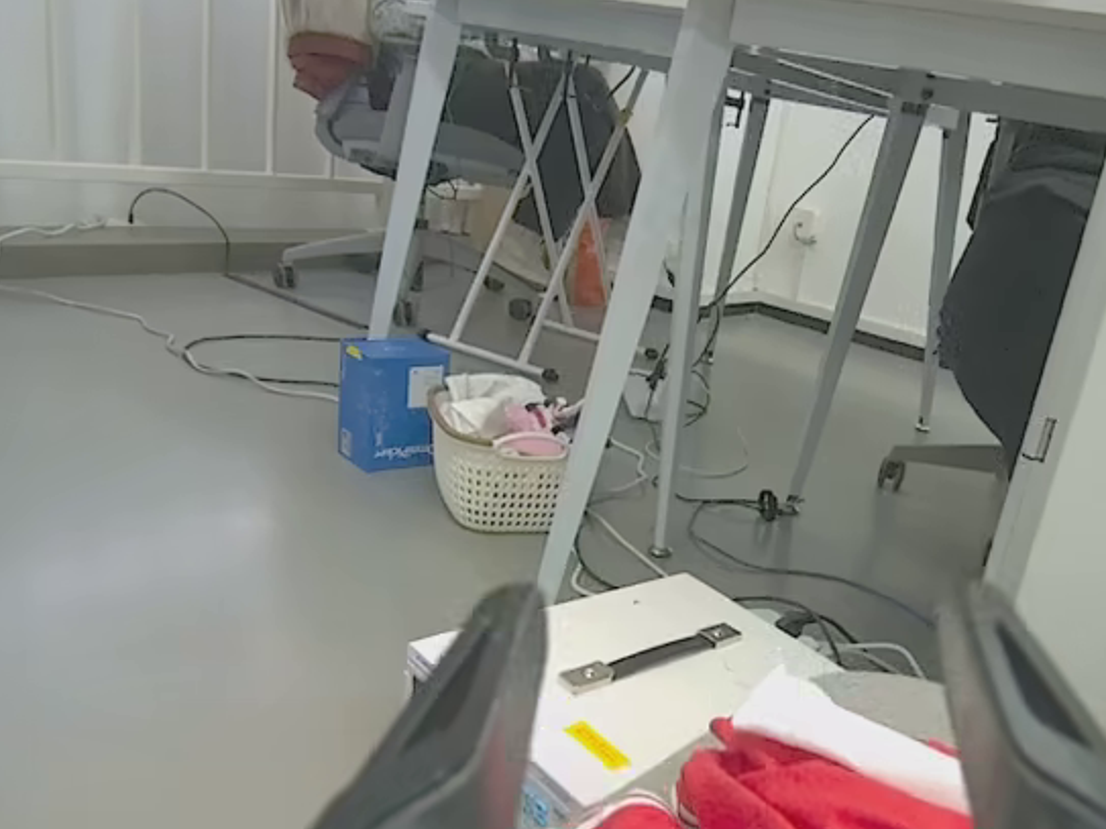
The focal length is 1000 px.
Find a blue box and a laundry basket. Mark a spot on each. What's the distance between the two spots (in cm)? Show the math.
Blue box: pixel (388, 365), depth ≈ 154.9 cm
Laundry basket: pixel (498, 487), depth ≈ 141.5 cm
Difference across the image ≈ 28.1 cm
Depth difference = 154.9 - 141.5 = 13.4 cm
Total distance = sqrt(difference across the image^2 + depth difference^2) = sqrt(28.1^2 + 13.4^2) = 31.1 cm
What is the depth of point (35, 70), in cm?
221.7
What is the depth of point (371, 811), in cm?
7.7
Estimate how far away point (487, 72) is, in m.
2.22
